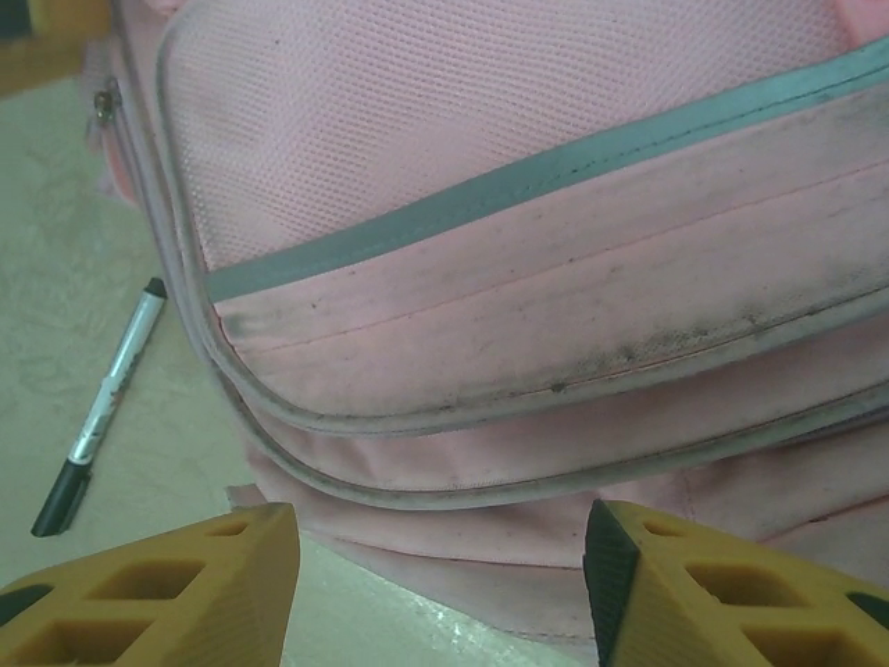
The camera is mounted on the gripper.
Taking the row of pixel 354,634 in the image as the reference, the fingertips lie above it.
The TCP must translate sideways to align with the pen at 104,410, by 6.9 inches left.
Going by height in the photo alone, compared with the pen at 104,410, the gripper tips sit lower.
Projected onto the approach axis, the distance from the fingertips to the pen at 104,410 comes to 6.3 inches.
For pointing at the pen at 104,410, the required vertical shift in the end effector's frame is down.
